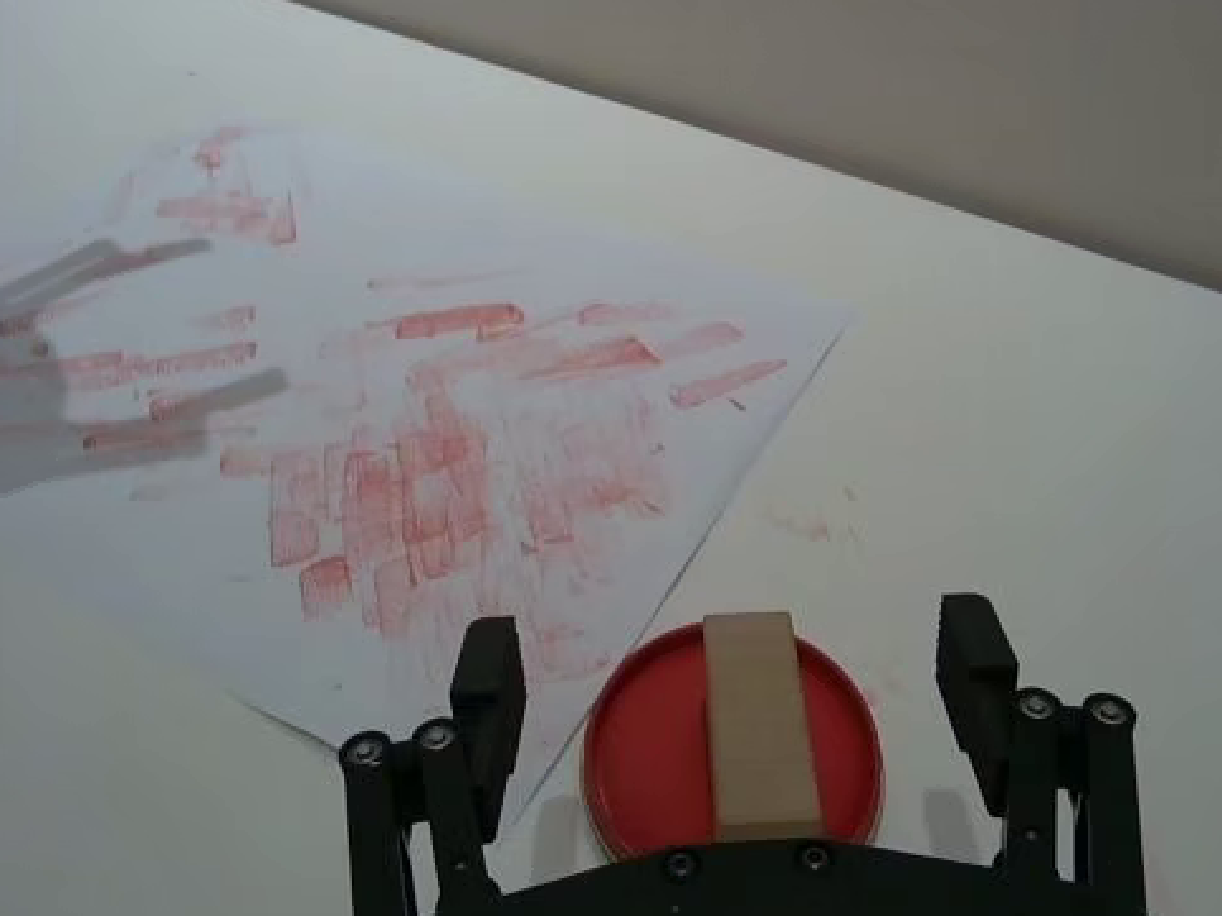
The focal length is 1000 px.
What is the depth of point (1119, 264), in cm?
37.7
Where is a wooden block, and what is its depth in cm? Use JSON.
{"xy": [765, 785], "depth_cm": 18.2}
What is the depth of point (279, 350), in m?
0.319
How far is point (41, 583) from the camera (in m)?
0.251
